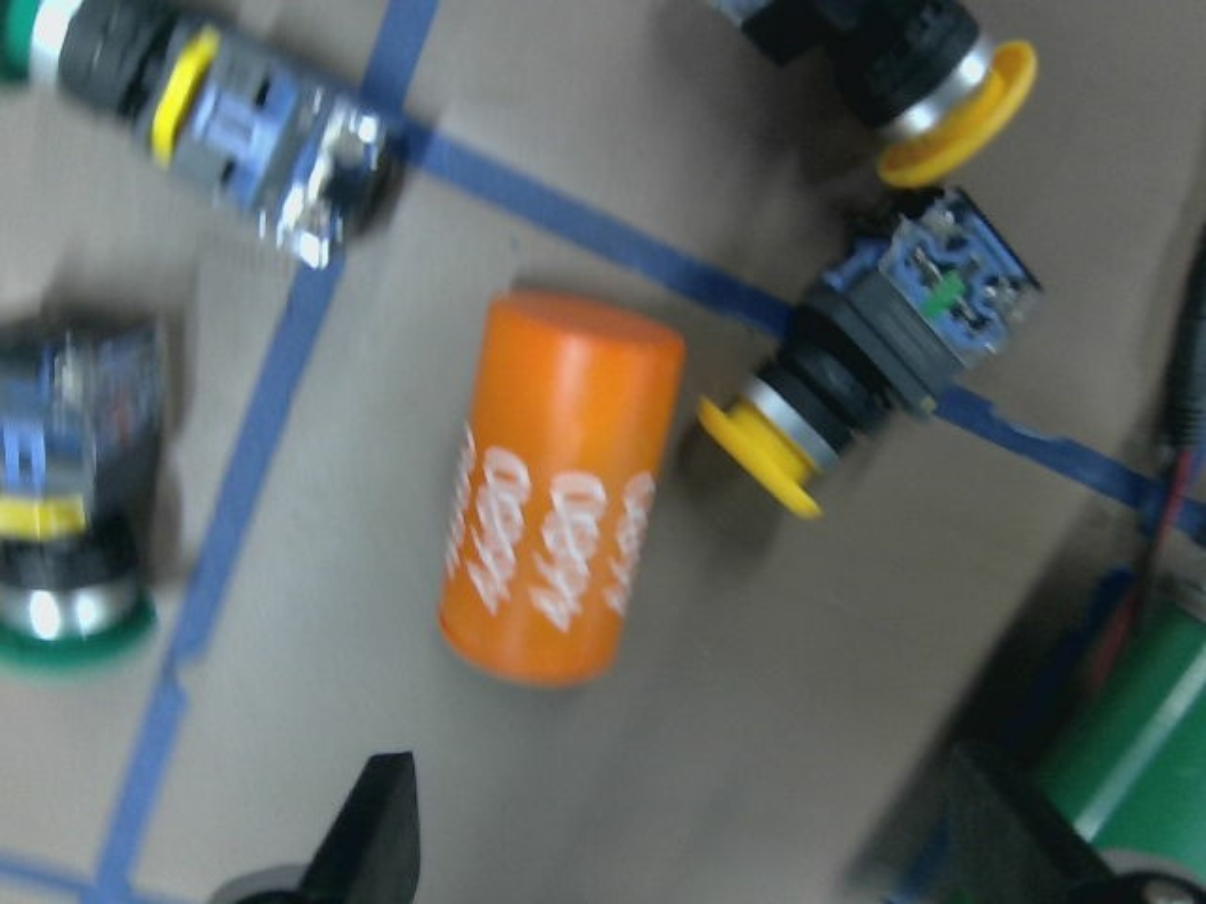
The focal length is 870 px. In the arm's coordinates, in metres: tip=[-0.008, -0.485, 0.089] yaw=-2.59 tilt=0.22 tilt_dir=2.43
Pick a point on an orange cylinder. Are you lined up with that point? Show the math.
Orange cylinder: pixel (579, 375)
Going straight down, the gripper lands at: (631, 556)
Gap right in the image ≈ -0.015 m
Gap up in the image ≈ 0.063 m
Image right, in the arm's axes = (cos(yaw), sin(yaw)) = (cos(-2.59), sin(-2.59)) = (-0.852, -0.524)
Image up, in the arm's axes = (-sin(yaw), cos(yaw)) = (0.524, -0.852)
Move = gap right · image right + gap up · image up = -0.015 · (-0.852, -0.524) + 0.063 · (0.524, -0.852) = (0.046, -0.046) m
Target = tip + move = (-0.008, -0.485) + (0.046, -0.046) = (0.038, -0.531) m
Distance to move = √(0.046² + (-0.046)²) = 0.065 m
Lined up (within 0.02 m)? 0.065 ≥ 0.02, so no
